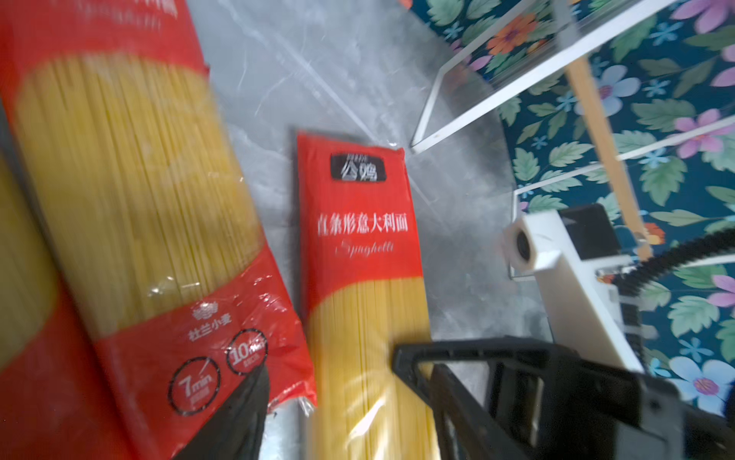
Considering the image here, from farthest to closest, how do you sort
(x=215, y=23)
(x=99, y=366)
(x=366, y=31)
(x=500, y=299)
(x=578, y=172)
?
1. (x=578, y=172)
2. (x=500, y=299)
3. (x=366, y=31)
4. (x=215, y=23)
5. (x=99, y=366)

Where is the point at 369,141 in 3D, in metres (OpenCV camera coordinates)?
(0.017, -0.089, 0.267)

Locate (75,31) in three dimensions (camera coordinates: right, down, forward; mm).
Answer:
(-121, -82, 112)

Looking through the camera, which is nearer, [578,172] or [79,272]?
[79,272]

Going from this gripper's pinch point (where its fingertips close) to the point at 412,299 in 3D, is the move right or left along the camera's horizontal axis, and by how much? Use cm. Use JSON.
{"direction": "right", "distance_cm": 4.0}

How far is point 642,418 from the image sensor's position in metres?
0.093

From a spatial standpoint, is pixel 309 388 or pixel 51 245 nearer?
pixel 51 245

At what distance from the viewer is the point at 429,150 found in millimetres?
346

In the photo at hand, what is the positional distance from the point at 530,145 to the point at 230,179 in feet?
2.252

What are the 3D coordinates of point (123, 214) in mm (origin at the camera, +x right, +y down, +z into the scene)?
(-100, -8, 111)

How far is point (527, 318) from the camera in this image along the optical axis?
17.61 inches

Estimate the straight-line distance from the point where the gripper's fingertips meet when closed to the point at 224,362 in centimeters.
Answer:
6.6

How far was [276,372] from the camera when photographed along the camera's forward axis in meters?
0.134

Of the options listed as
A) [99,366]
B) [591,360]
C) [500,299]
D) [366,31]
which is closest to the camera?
[99,366]

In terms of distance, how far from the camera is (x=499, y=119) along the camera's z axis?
59.1 cm

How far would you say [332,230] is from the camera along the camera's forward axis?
16.8 centimetres

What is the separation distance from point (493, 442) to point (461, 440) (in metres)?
0.015

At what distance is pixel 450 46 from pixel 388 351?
1.826ft

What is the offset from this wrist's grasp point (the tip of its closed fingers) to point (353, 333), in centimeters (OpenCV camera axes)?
(0.1, 0.5, 5.9)

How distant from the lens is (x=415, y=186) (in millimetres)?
306

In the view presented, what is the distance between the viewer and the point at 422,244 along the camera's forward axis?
0.951ft

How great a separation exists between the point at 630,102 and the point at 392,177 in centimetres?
59.8

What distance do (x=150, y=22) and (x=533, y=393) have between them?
25.7 centimetres

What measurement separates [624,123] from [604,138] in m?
0.393

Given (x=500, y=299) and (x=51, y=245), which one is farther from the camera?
(x=500, y=299)

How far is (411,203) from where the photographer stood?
0.196 metres

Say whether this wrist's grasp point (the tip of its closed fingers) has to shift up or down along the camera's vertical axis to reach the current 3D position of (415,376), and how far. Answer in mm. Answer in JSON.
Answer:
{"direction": "down", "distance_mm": 25}
